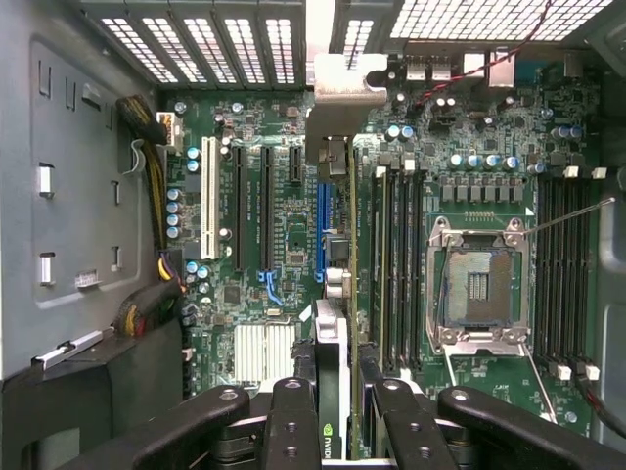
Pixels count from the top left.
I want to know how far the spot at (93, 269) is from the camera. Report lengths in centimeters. 20.2 cm, roughly.
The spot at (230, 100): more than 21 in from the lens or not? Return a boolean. False
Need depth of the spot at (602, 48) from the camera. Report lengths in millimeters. Roughly 235 mm from the viewpoint.
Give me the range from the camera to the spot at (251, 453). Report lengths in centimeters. Roughly 9.6 cm.
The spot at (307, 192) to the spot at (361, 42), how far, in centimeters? Roughly 10.8 cm.
